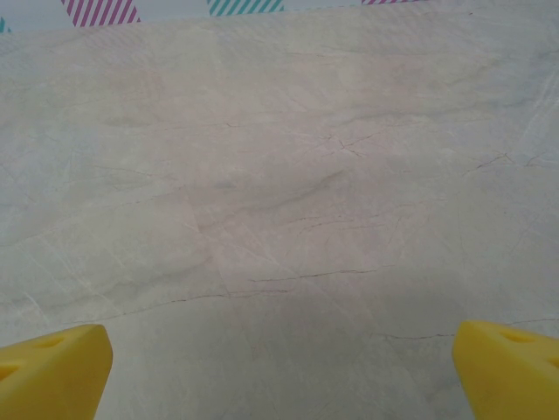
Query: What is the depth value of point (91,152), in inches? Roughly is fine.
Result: It's about 10 inches away.
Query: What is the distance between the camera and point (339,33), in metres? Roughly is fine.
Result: The camera is 0.33 metres from point (339,33).
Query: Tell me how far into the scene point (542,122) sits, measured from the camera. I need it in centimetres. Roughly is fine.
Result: The depth is 23 centimetres.
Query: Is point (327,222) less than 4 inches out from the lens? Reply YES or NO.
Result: NO
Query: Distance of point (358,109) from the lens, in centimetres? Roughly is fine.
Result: Point (358,109) sits about 25 centimetres away.
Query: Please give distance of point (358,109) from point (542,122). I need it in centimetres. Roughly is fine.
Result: ~12 centimetres
